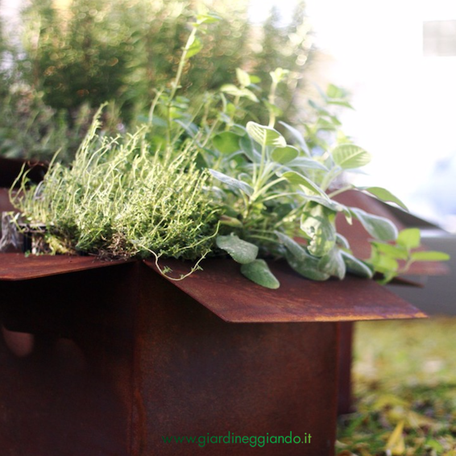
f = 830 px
Question: What is the direct line distance between point (433, 265) and the green leaf at (319, 229) in cm? No need to be exact.
Answer: Approx. 43 cm.

Question: Depth estimate for the green leaf at (319, 229), please. I need it in cm. No need to be exact.
Answer: Approx. 91 cm.

Question: How far is point (344, 316) from where the picture was taken in cm? No need to be exact.
Answer: Approx. 87 cm.

